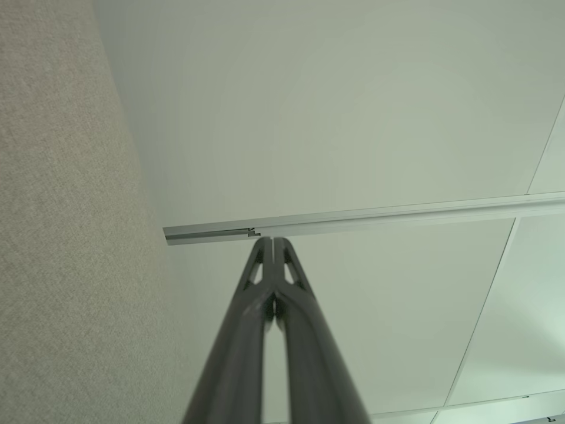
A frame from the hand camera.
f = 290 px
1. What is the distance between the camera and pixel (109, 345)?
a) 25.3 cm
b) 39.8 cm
a
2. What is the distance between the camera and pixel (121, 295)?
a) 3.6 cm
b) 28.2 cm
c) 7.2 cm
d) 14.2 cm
b
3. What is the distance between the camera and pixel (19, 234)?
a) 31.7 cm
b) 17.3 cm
b
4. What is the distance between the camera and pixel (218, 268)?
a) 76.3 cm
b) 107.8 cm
a
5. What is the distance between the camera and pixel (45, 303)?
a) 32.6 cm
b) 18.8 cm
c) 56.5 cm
b
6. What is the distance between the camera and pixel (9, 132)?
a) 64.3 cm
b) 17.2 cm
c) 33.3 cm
b
